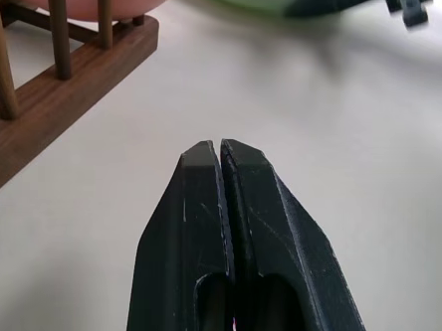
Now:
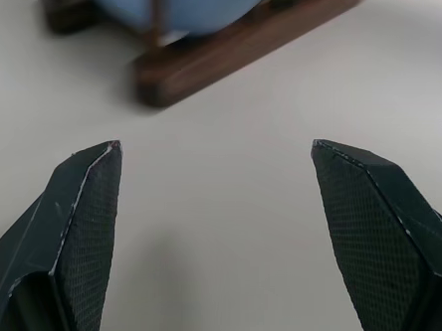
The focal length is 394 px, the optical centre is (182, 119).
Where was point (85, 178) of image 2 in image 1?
on the gripper
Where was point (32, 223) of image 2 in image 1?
on the gripper
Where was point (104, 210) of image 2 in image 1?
on the gripper
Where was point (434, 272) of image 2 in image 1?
on the gripper
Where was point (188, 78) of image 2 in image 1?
out of view
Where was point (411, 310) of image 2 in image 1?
on the gripper
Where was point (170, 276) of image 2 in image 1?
out of view
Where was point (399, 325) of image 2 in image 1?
on the gripper
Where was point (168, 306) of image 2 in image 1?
out of view
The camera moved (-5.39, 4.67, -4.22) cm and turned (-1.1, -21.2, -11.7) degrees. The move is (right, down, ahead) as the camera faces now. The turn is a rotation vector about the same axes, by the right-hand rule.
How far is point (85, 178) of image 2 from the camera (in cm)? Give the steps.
In image 1: it moves with the camera, so can't triangulate
Depth ~ 7.4 cm
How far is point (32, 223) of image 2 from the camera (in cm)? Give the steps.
In image 1: it moves with the camera, so can't triangulate
Depth ~ 6.6 cm
